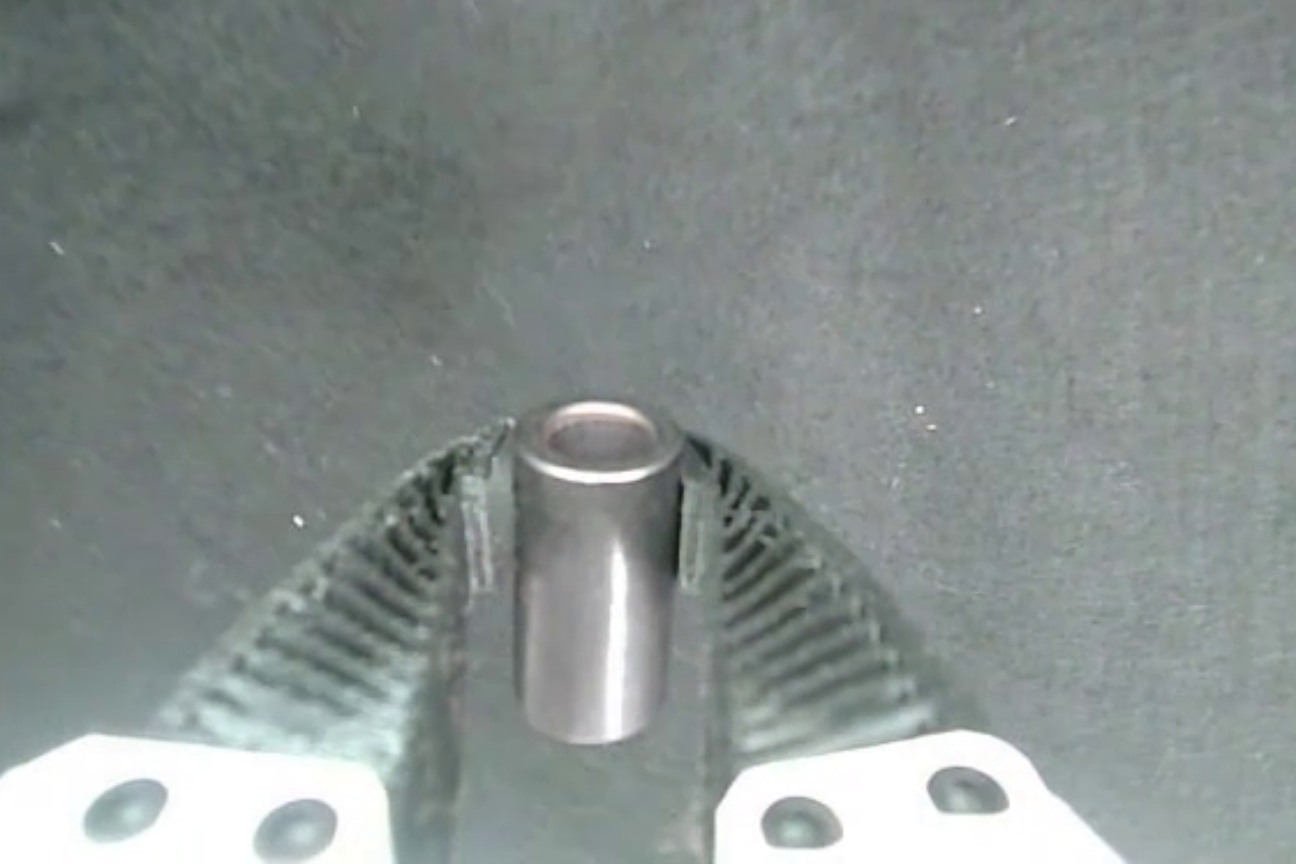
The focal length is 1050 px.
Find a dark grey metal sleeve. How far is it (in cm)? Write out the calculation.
Pixel: (594, 613)
Opposite edges: (584, 742), (602, 403)
Size in the image = √((602 − 584)² + (742 − 403)²) = 339 px
True size ≈ 4.1 cm
Distance = focal length × true size / size in the image = 1050 × 4.1 / 339 = 12.7 cm
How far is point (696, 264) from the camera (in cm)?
17.6
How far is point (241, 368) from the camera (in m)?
0.18
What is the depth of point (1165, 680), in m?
0.20
